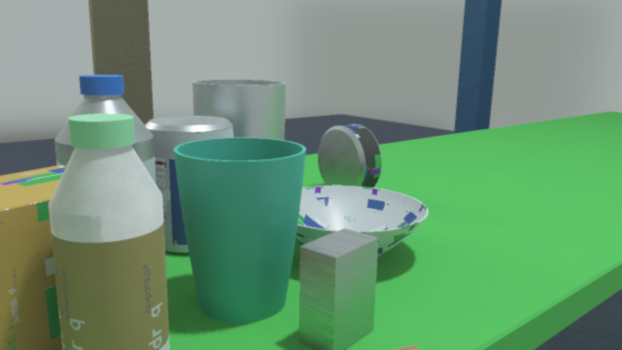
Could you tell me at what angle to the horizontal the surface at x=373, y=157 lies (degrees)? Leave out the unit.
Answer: 75
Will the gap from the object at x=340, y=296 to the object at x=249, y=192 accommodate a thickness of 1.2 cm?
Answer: yep
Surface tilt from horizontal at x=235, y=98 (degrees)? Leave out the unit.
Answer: 90
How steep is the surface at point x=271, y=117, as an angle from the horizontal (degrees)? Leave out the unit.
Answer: 89
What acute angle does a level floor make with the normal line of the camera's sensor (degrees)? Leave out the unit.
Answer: 13
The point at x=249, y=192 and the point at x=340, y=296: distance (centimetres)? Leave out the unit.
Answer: 7.9
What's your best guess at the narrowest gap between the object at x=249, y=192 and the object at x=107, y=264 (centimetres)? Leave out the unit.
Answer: 2.8
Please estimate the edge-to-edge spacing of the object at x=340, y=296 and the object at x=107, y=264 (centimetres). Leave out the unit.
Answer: 7.5
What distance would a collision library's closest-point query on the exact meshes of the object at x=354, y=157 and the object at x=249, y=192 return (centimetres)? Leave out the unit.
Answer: 22.6
